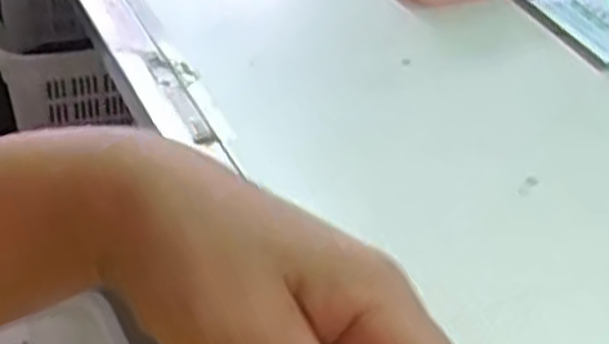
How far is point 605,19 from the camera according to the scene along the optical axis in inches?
44.04

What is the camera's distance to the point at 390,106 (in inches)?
38.14

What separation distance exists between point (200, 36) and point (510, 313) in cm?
56.6

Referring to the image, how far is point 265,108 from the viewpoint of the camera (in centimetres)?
98.8

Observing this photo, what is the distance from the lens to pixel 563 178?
868mm

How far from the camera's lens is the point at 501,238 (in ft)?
2.576

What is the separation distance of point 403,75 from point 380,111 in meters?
0.080

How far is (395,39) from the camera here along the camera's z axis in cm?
108.3

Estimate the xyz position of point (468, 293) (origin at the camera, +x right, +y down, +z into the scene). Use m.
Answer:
(0.132, 0.098, 0.726)

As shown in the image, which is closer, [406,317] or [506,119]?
[406,317]

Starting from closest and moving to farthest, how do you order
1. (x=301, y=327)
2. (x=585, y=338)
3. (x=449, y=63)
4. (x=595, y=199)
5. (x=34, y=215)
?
(x=301, y=327) → (x=34, y=215) → (x=585, y=338) → (x=595, y=199) → (x=449, y=63)

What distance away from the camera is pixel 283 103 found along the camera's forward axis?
0.992 m

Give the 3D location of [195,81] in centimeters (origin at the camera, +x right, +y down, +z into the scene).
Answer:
(-11.8, -9.8, 98.3)

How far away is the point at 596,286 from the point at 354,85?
1.228 ft

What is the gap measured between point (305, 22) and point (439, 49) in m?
0.166

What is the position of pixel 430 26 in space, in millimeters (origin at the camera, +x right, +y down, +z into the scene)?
(159, -183, 1117)

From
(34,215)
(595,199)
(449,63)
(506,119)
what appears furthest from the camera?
(449,63)

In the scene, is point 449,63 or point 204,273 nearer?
point 204,273

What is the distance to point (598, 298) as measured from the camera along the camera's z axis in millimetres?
732

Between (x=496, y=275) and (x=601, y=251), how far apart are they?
10.7cm

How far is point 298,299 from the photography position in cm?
23.0

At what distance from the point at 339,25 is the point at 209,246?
2.922ft

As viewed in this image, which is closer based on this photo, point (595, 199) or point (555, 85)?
point (595, 199)
